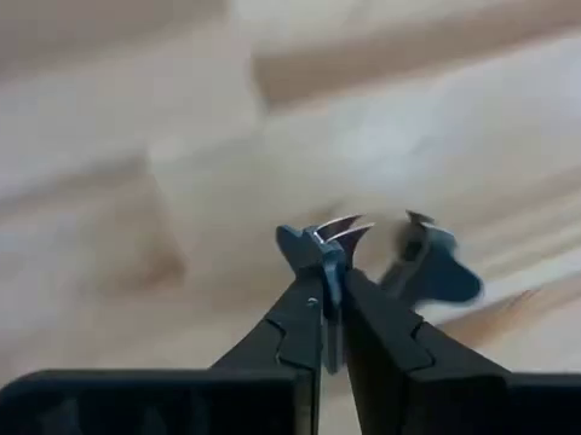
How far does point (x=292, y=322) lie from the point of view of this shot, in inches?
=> about 2.8 inches
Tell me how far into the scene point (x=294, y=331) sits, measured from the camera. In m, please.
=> about 0.068 metres
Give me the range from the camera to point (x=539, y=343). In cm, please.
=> about 15.4 centimetres
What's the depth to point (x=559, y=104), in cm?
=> about 14.2 centimetres
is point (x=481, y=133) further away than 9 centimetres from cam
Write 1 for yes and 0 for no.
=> 1
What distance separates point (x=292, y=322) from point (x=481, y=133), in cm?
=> about 10.8 centimetres
